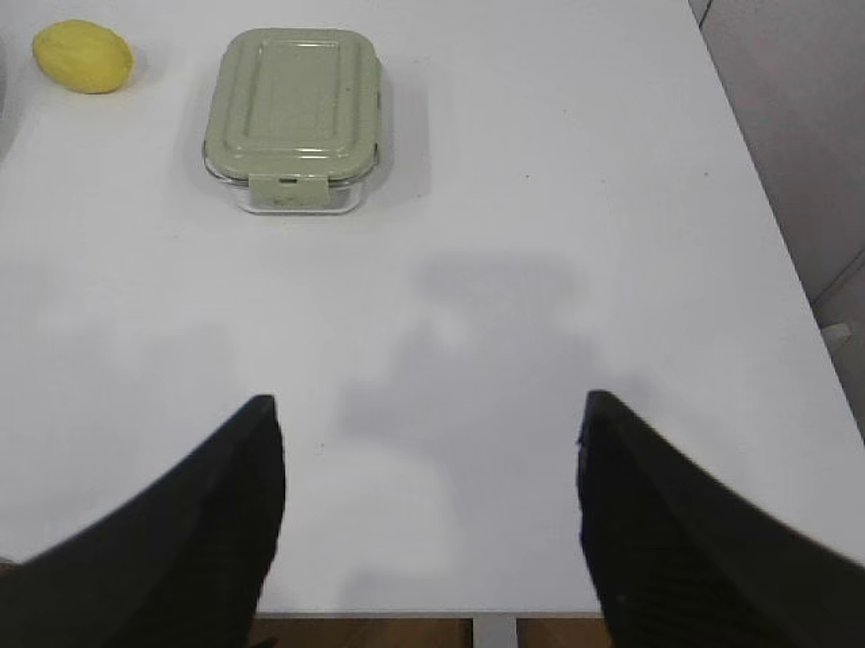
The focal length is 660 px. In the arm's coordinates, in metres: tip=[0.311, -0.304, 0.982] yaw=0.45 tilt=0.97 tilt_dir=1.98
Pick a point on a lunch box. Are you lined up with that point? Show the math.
Lunch box: pixel (291, 120)
Where the gripper would land if lowered vertically: (390, 605)
Offset right in the picture ≈ -0.068 m
Offset up in the picture ≈ 0.271 m
Picture right, in the arm's axes = (cos(yaw), sin(yaw)) = (cos(0.45), sin(0.45)) = (0.900, 0.435)
Picture up, in the arm's axes = (-sin(yaw), cos(yaw)) = (-0.435, 0.900)
Move = offset right × picture right + offset up × picture up = -0.068 × (0.900, 0.435) + 0.271 × (-0.435, 0.900) = (-0.179, 0.214) m
Target = tip + move = (0.311, -0.304) + (-0.179, 0.214) = (0.132, -0.090) m
Distance to move = √((-0.179)² + 0.214²) = 0.279 m
Lined up (within 0.02 m)? 0.279 ≥ 0.02, so no
